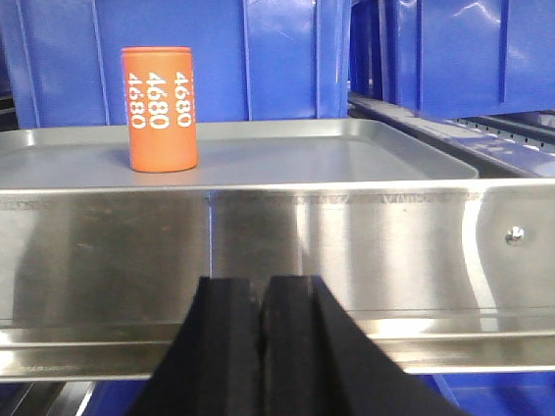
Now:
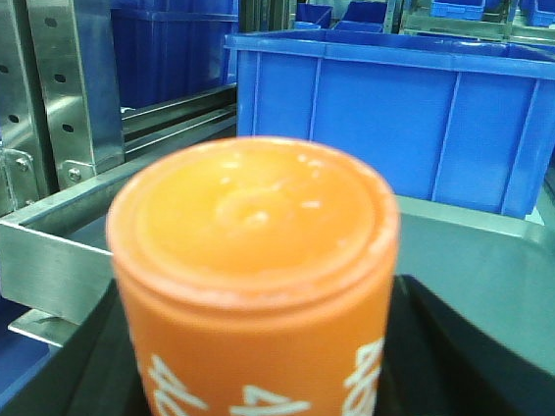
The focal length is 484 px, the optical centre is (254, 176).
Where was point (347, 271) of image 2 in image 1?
moved
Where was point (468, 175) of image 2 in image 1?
[278, 86]
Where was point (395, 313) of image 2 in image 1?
on the gripper
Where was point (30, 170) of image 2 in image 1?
out of view
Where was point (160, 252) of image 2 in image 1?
moved
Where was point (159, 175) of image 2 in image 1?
moved
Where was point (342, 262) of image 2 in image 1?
moved
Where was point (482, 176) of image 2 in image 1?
[292, 84]
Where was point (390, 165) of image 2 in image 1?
[199, 93]
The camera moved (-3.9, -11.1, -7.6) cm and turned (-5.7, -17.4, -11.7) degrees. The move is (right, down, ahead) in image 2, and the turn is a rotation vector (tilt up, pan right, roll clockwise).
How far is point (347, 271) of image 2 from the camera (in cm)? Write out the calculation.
In image 1: it moved, so can't triangulate
Depth ≈ 6.7 cm
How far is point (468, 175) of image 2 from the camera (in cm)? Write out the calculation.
In image 1: (278, 86)
Lens distortion: small
Without the rotation = (278, 86) rotated by (5.7, 17.4, 11.7) degrees = (460, 50)
Parallax in y = 50 − 175 = -125 px
Pixels from centre = 50 − 176 = -126 px
Depth = (focal length × move down − pixels from centre × move ahead) ÷ parallax = (484 × (-11.1) − (-126) × (-7.6)) ÷ (-125) = (-5372.4 − 957.6) ÷ (-125) = -6330 ÷ (-125) = 50.6 cm
